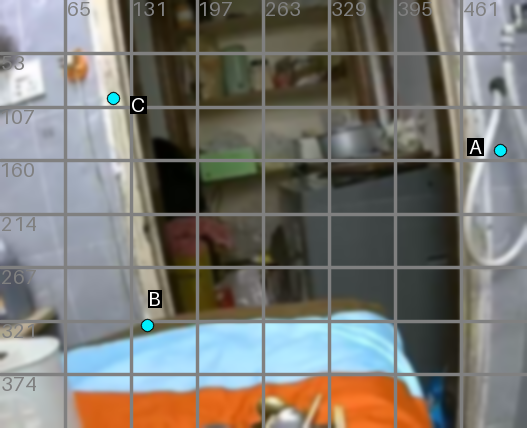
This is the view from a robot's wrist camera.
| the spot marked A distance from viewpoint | 35.8 inches. |
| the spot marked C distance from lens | 36.2 inches. |
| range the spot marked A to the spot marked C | 32.0 inches. |
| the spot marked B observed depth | 27.1 inches. |
